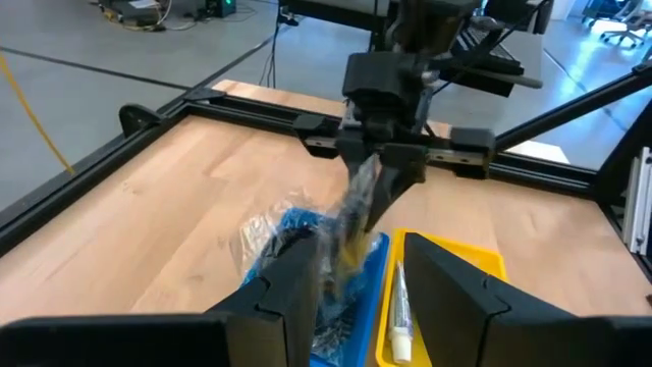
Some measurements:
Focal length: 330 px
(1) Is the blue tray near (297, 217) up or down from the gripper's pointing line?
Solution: Shift down.
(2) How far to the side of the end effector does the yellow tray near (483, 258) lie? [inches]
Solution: 5.9in right.
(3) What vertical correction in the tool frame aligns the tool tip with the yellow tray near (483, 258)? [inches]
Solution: It's 5.1in down in the gripper's frame.
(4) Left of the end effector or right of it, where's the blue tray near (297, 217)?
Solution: My answer: left.
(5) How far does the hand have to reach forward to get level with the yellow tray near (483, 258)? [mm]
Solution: I'd say 198mm.
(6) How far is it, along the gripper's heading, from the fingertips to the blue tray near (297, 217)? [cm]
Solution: Something like 22.1cm.
